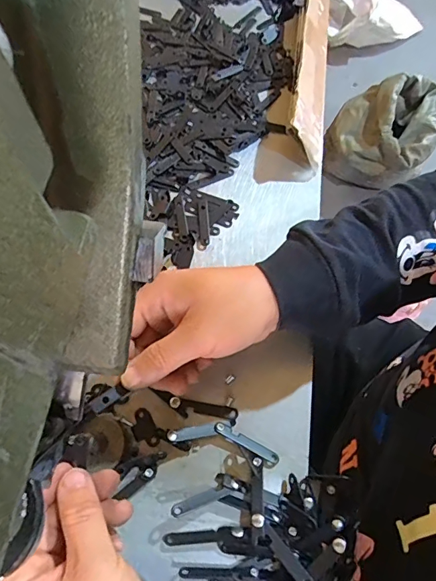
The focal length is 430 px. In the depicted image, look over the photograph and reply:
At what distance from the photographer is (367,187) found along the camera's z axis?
141.8 cm

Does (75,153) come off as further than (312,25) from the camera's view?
No

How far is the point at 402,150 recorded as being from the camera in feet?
3.848

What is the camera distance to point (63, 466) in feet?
0.862

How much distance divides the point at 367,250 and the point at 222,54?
333 mm

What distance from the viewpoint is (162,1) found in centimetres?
53.7

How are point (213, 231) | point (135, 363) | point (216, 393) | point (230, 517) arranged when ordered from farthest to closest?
point (213, 231), point (216, 393), point (230, 517), point (135, 363)

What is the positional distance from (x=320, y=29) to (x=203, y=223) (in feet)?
0.970

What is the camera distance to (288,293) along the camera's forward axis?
276 mm

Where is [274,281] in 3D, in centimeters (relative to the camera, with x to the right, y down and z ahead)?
(3.6, -0.6, 27.7)

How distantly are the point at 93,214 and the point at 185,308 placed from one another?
12.6 cm

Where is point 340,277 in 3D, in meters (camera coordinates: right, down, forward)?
(0.082, -0.009, 0.288)

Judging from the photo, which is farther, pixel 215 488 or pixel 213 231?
pixel 213 231

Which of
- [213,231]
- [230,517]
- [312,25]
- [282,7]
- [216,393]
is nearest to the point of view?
[230,517]

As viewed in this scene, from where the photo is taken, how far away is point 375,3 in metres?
1.507

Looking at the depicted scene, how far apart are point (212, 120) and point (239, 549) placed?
0.385m

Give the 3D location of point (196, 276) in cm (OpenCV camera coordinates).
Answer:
(-1.4, -0.9, 27.8)

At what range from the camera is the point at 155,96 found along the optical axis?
0.468m

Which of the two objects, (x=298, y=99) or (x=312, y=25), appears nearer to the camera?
(x=298, y=99)

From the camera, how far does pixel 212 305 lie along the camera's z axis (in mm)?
266

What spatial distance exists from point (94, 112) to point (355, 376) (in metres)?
0.477

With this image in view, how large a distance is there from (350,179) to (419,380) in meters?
1.201

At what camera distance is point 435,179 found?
0.321m
